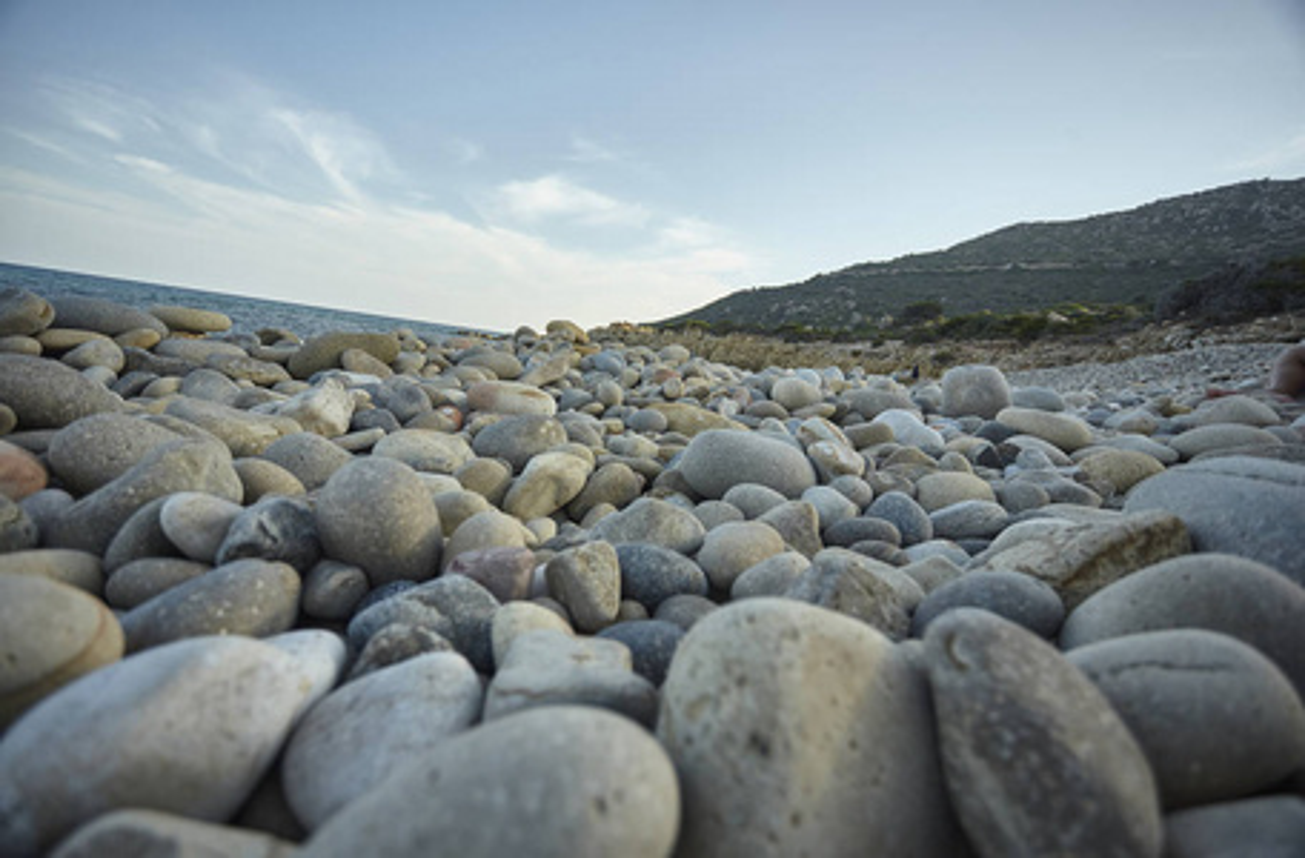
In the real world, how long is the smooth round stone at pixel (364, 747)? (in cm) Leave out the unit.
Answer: 11.0
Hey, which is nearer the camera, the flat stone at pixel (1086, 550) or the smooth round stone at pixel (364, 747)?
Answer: smooth round stone
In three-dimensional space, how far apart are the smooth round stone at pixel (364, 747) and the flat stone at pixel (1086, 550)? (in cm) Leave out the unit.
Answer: 45.9
